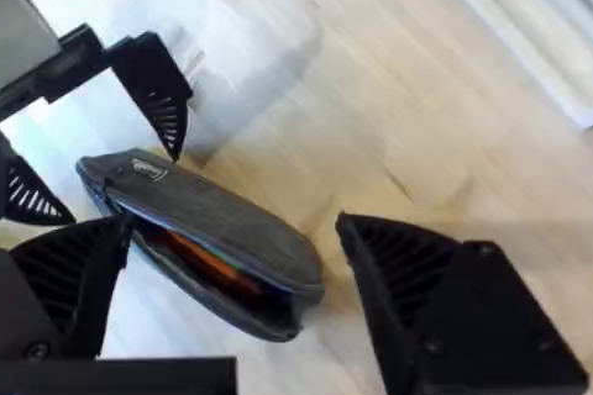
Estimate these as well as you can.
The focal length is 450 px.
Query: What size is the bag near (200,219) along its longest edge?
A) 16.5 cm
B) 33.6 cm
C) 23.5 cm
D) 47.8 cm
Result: C
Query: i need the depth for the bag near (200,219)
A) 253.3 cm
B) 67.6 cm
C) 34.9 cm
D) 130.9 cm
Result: C
